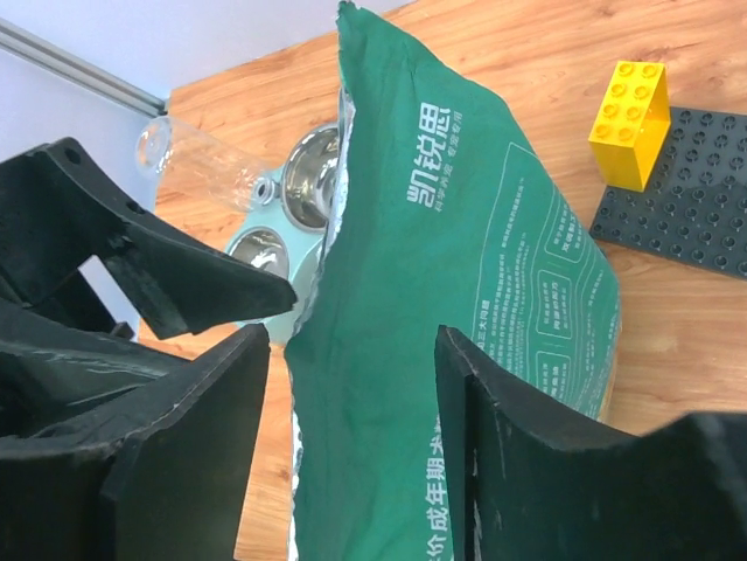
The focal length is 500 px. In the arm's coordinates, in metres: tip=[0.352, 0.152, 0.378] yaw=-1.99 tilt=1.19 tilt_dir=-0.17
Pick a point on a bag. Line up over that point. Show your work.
Bag: at (463, 251)
Spot straight below the gripper: (369, 342)
Error right in the picture ≈ 0.019 m
Error up in the picture ≈ 0.036 m
Picture right, in the arm's axes = (cos(yaw), sin(yaw)) = (cos(-1.99), sin(-1.99)) = (-0.407, -0.913)
Picture up, in the arm's axes = (-sin(yaw), cos(yaw)) = (0.913, -0.407)
Move = error right · picture right + error up · picture up = 0.019 · (-0.407, -0.913) + 0.036 · (0.913, -0.407) = (0.025, -0.032) m
Goal = tip + move = (0.352, 0.152) + (0.025, -0.032) = (0.377, 0.120) m
Distance to move = √(0.025² + (-0.032)²) = 0.041 m
Lined up already (within 0.02 m)? 0.041 ≥ 0.02, so no
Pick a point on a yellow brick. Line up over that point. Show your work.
Yellow brick: at (629, 129)
Spot straight below the gripper: (369, 342)
Error right in the picture ≈ 0.071 m
Error up in the picture ≈ 0.166 m
Picture right, in the arm's axes = (cos(yaw), sin(yaw)) = (cos(-1.99), sin(-1.99)) = (-0.407, -0.913)
Picture up, in the arm's axes = (-sin(yaw), cos(yaw)) = (0.913, -0.407)
Move = error right · picture right + error up · picture up = 0.071 · (-0.407, -0.913) + 0.166 · (0.913, -0.407) = (0.123, -0.132) m
Goal = tip + move = (0.352, 0.152) + (0.123, -0.132) = (0.475, 0.020) m
Distance to move = √(0.123² + (-0.132)²) = 0.180 m
Lined up already (within 0.02 m)? 0.180 ≥ 0.02, so no
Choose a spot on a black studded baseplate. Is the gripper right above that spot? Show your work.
Black studded baseplate: at (702, 219)
Spot straight below the gripper: (369, 342)
Error right in the picture ≈ 0.109 m
Error up in the picture ≈ 0.122 m
Picture right, in the arm's axes = (cos(yaw), sin(yaw)) = (cos(-1.99), sin(-1.99)) = (-0.407, -0.913)
Picture up, in the arm's axes = (-sin(yaw), cos(yaw)) = (0.913, -0.407)
Move = error right · picture right + error up · picture up = 0.109 · (-0.407, -0.913) + 0.122 · (0.913, -0.407) = (0.067, -0.149) m
Goal = tip + move = (0.352, 0.152) + (0.067, -0.149) = (0.419, 0.003) m
Distance to move = √(0.067² + (-0.149)²) = 0.163 m
Lined up (within 0.02 m)? 0.163 ≥ 0.02, so no
